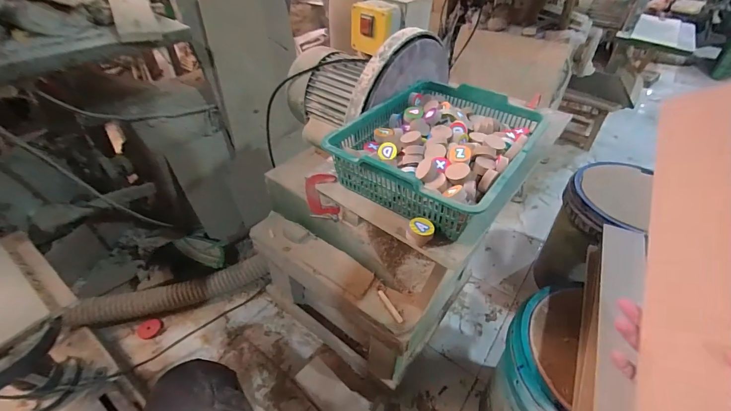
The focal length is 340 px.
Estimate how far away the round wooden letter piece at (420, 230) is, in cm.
42.9
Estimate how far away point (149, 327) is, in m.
0.966
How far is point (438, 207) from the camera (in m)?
0.477
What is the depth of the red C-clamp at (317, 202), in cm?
54.7
